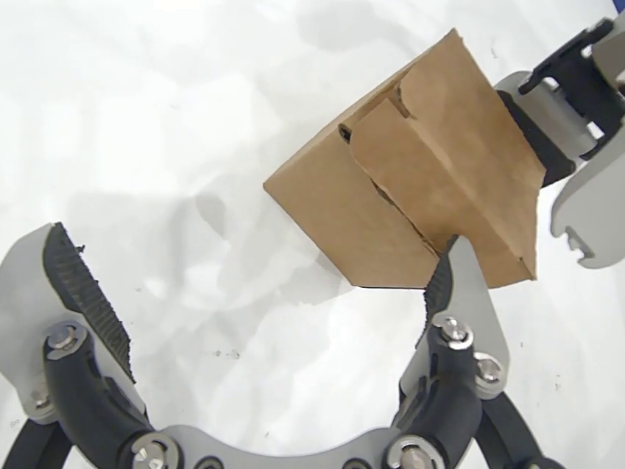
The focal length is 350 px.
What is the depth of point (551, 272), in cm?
28.1
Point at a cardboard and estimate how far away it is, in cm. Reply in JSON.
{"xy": [429, 160], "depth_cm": 11.4}
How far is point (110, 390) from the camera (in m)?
0.070
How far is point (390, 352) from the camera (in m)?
0.210
